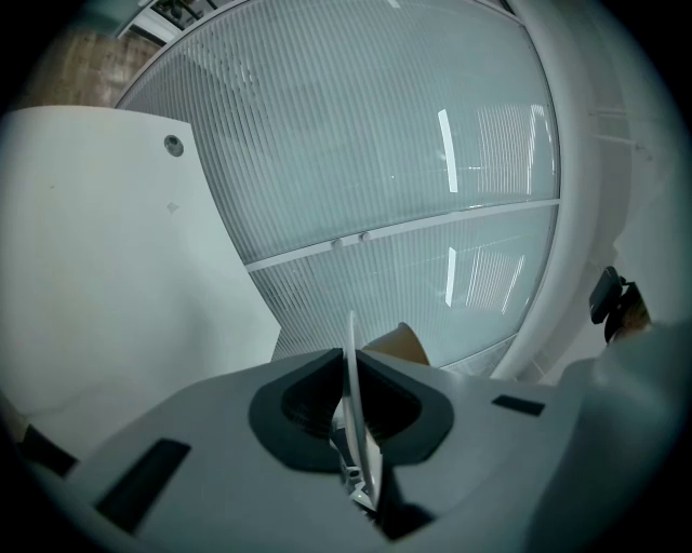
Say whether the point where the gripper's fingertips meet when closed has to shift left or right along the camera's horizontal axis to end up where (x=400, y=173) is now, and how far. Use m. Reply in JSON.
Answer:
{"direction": "right", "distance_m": 0.171}

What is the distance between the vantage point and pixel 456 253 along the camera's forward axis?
0.638m

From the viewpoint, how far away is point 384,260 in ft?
2.067

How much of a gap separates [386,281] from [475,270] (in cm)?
47.3

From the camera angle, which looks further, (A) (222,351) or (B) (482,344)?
(B) (482,344)

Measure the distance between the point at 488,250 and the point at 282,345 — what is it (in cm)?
116.0

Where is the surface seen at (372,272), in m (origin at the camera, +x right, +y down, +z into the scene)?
(0.103, -0.012, 0.651)

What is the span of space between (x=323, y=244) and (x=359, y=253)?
14.0cm

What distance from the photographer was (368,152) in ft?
1.453

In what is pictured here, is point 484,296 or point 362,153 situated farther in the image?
point 484,296

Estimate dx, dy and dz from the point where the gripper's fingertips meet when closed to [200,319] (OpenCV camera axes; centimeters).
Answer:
(-34.3, 4.7, 18.4)

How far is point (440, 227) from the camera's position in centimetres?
57.8

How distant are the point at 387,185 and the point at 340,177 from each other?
0.524 feet

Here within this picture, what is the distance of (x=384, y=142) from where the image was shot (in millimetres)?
426

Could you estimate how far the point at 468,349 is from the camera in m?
1.027

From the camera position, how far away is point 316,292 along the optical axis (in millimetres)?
674

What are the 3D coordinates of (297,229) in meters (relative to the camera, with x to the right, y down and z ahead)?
(-0.173, -0.163, 0.550)

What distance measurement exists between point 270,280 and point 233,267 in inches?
7.59

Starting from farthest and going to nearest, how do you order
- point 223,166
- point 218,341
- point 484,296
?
point 484,296, point 223,166, point 218,341

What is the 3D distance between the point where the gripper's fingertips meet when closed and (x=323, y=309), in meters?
0.627

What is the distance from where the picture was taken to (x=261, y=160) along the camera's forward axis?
0.425 meters

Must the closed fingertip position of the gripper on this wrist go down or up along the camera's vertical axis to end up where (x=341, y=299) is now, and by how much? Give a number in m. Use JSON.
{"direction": "down", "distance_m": 0.051}

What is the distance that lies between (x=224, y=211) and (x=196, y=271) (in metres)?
0.298

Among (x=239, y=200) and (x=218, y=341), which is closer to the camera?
(x=218, y=341)

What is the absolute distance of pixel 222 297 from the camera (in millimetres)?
377

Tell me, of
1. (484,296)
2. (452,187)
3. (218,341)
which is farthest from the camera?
(484,296)

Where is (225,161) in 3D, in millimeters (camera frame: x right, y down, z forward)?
(-410, -387, 407)
